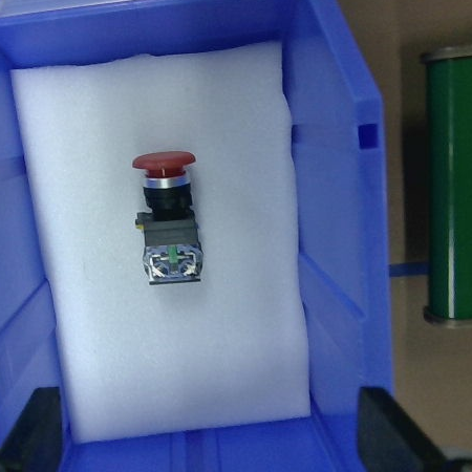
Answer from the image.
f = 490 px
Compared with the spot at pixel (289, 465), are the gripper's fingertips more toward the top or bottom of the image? The gripper's fingertips are closer to the top edge than the spot at pixel (289, 465).
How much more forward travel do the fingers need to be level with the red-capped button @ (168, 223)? Approx. 13.5cm.
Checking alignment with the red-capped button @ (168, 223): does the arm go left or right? Left, that's it.
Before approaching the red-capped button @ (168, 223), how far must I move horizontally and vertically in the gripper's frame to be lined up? You'd move 1.8cm left and 4.1cm up.
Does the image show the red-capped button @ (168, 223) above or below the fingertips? The red-capped button @ (168, 223) appears above the fingertips in the image.
